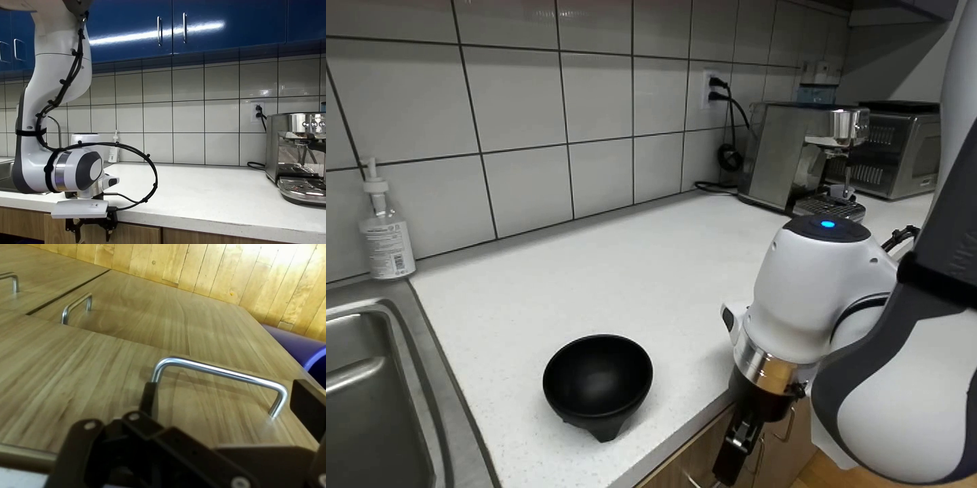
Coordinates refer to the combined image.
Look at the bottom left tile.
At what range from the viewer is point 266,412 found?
20.2cm

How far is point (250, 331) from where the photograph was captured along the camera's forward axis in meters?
0.552

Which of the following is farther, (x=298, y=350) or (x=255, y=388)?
(x=298, y=350)

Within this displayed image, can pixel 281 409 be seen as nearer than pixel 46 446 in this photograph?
No

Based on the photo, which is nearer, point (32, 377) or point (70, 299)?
point (32, 377)

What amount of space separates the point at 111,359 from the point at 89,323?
172 millimetres

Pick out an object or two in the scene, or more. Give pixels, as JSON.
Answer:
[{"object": "silver bar handle", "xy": [219, 370]}]

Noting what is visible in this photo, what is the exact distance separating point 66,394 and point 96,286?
0.439 metres

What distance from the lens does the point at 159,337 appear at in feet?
1.253

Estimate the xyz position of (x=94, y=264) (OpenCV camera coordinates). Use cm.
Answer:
(-20.7, -31.1, 76.6)

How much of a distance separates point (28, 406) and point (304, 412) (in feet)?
0.524

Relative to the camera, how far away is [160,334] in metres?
0.394

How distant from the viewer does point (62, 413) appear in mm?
147

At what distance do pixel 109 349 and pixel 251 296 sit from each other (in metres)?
0.771

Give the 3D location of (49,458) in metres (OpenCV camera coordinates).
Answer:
(-0.054, 0.044, 0.121)

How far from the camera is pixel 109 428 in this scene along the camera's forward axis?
0.112 meters

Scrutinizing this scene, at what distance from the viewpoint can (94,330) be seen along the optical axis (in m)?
0.345

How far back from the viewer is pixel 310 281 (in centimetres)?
83.5
